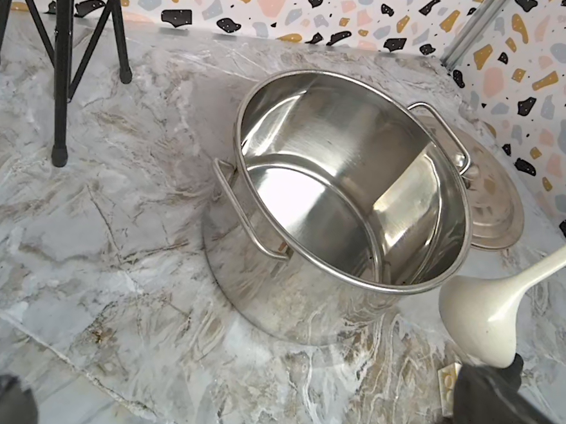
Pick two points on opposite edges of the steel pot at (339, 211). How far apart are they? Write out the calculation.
True span ≈ 28.6 cm
Edges: (296, 342), (378, 90)
Apparent span = √((378 − 296)² + (342 − 90)²) = 265 px
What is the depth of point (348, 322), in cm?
43.8
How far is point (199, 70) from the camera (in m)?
0.708
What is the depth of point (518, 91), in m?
0.897
